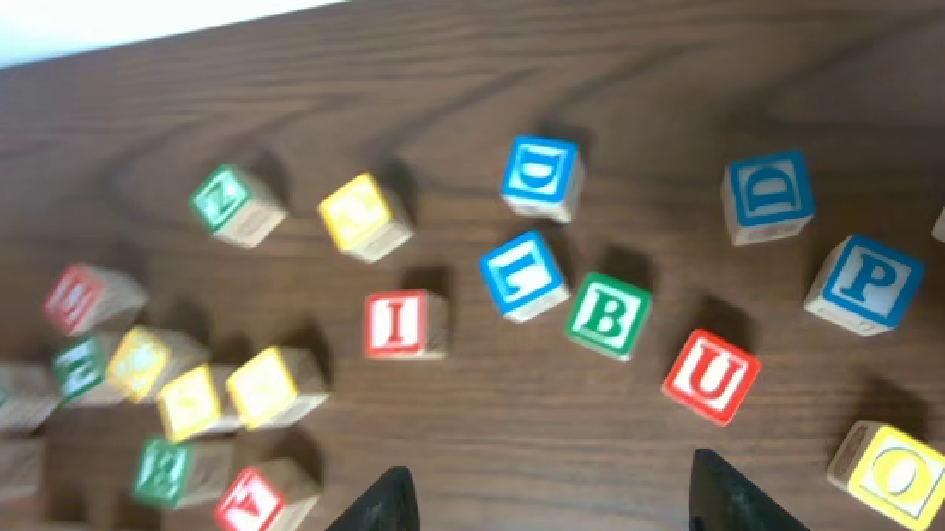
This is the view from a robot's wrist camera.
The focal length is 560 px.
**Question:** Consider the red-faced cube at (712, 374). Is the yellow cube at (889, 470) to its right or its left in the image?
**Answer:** right

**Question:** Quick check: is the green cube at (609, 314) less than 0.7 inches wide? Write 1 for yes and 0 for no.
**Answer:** 0

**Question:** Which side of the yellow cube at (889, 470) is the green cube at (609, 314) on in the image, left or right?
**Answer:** left

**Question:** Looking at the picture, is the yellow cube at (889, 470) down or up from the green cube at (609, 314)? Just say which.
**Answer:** down

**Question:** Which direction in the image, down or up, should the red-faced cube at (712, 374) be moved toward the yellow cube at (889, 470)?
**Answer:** down

